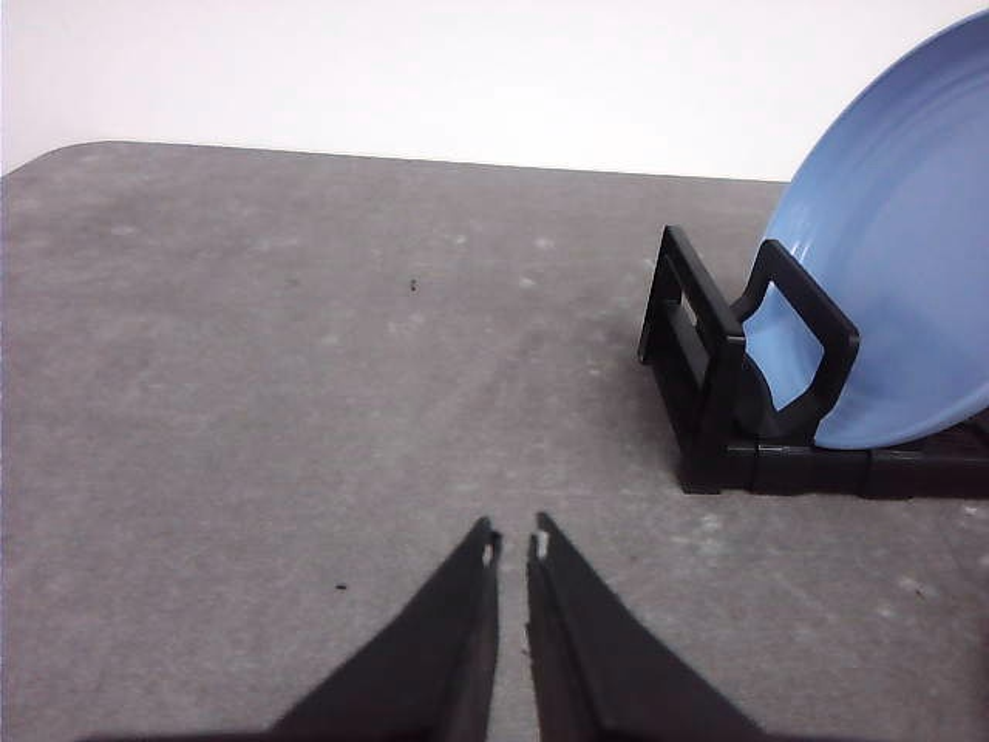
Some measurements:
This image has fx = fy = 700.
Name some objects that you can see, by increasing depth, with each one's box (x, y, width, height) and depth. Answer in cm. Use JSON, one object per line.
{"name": "black dish rack", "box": [638, 226, 351, 272], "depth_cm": 29.7}
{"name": "blue plate", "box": [745, 12, 244, 436], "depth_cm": 36.0}

